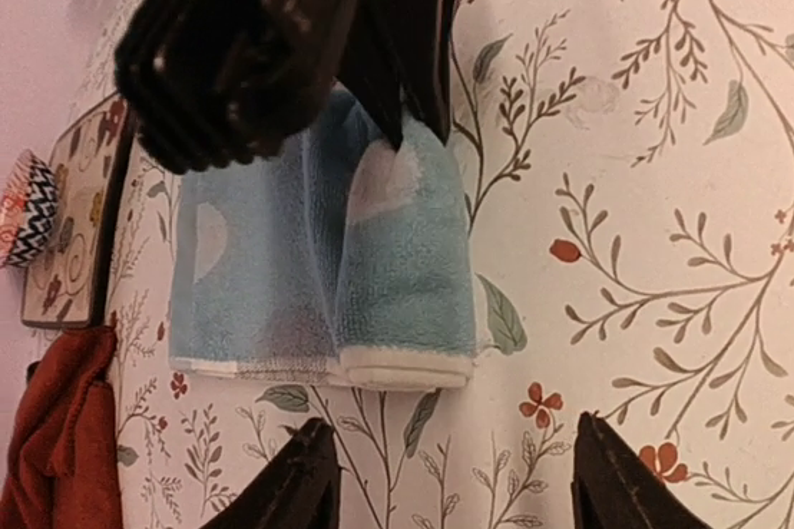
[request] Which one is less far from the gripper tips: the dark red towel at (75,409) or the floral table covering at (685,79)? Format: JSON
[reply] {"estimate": "floral table covering"}
